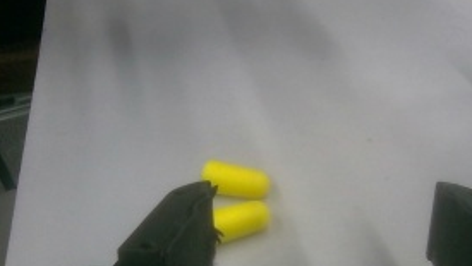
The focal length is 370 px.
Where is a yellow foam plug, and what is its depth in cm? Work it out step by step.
Position in the image: (242, 218)
Edge pixels: (238, 204), (246, 236)
Apparent size = sqrt((246 - 238)^2 + (236 - 204)^2) = 33 px
Real size: about 1.1 cm
Depth = focal length * real size / apparent size = 370 * 1.1 / 33 = 12.3 cm
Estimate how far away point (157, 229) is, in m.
0.071
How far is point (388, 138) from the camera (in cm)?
15.9
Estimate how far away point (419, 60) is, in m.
0.190
